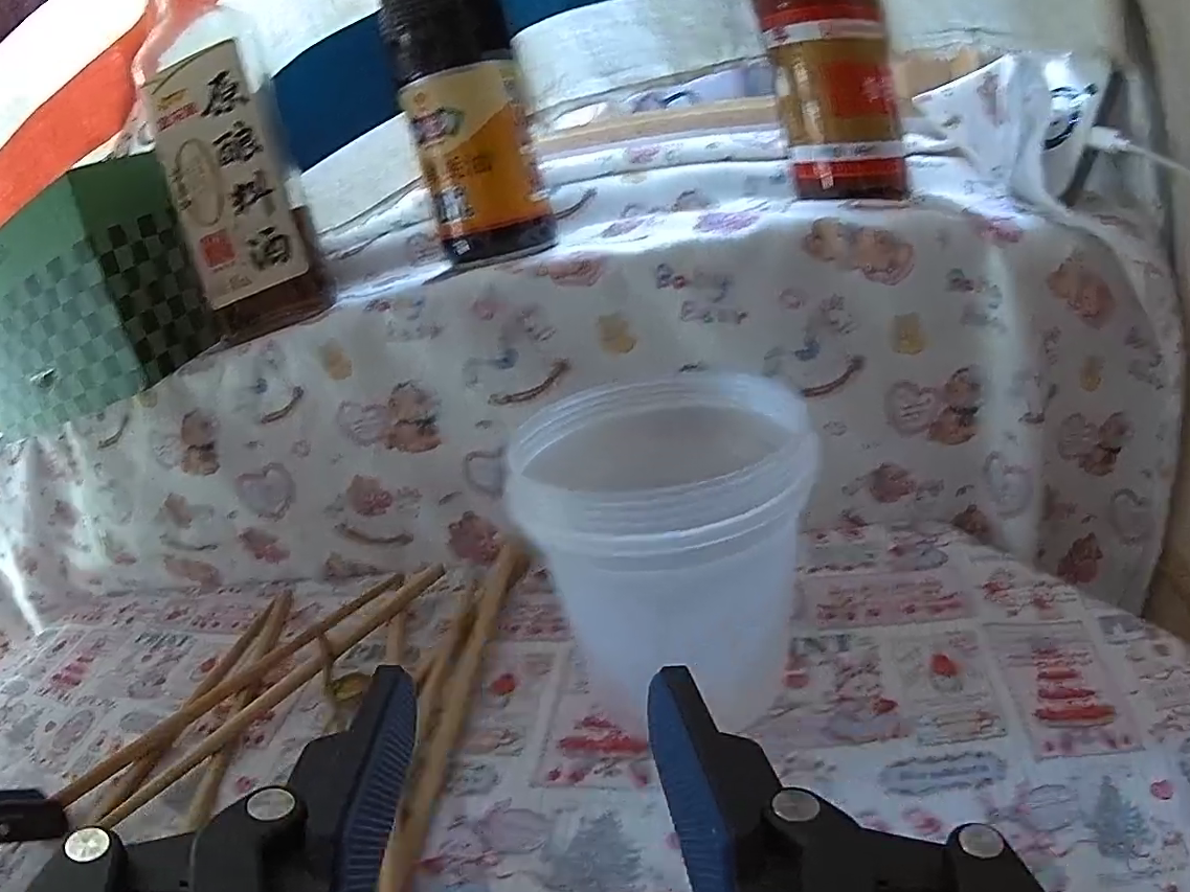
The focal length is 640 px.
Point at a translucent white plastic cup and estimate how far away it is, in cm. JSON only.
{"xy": [660, 498], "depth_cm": 15.6}
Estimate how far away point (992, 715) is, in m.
0.174
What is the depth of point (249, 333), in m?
0.308
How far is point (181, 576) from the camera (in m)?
0.390
